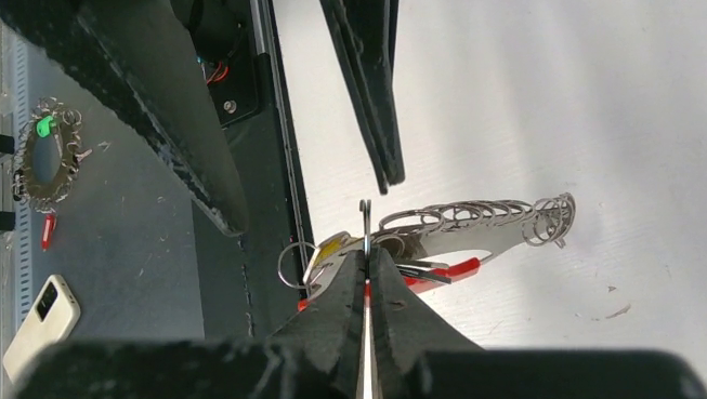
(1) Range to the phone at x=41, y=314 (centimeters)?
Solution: approximately 65.0 cm
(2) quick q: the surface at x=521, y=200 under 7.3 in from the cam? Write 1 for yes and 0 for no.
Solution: 0
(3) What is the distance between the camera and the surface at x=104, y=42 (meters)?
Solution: approximately 0.099 m
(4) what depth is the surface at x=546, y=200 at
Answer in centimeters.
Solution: approximately 33.9 cm
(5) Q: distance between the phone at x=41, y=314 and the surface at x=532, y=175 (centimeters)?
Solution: approximately 66.1 cm
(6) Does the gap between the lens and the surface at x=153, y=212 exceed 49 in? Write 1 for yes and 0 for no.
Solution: 0
